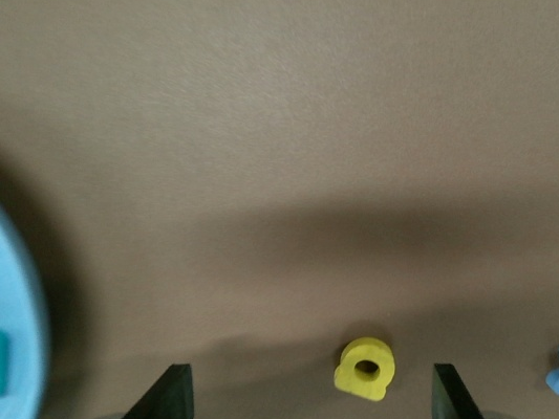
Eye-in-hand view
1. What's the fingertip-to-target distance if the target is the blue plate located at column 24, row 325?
4.6 inches
